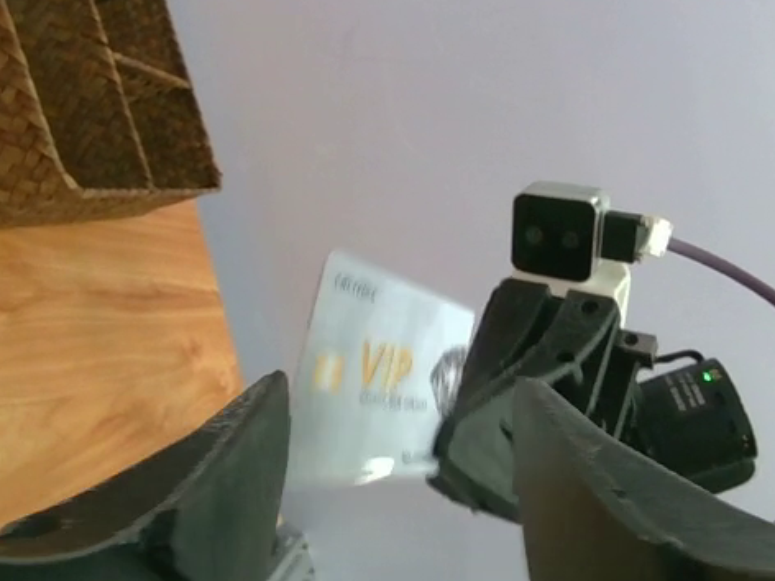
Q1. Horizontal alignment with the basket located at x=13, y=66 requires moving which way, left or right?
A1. left

